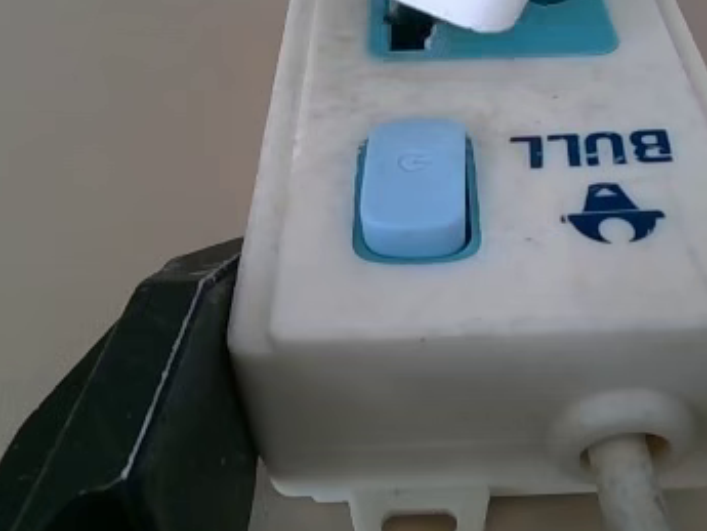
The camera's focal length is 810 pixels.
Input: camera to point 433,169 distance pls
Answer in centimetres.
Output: 8.2 cm
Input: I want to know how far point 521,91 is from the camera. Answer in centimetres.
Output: 9.3 cm
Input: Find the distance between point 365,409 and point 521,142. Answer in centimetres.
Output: 3.3 cm
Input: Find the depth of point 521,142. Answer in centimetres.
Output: 8.8 cm
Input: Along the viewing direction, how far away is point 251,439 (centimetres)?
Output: 8.5 cm
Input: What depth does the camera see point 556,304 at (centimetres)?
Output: 7.4 cm
